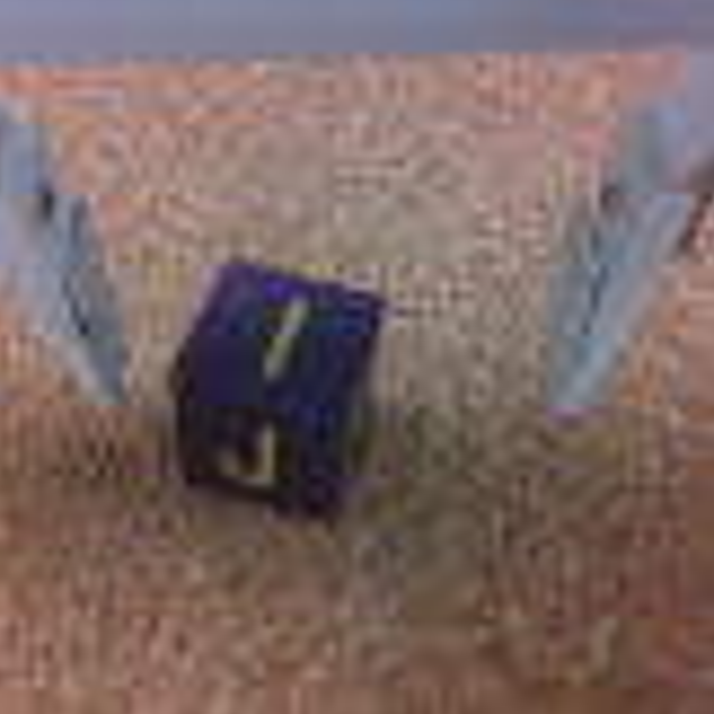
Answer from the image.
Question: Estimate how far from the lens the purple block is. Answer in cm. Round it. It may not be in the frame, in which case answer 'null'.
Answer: Approximately 16 cm.

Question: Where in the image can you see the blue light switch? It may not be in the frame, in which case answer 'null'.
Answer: null

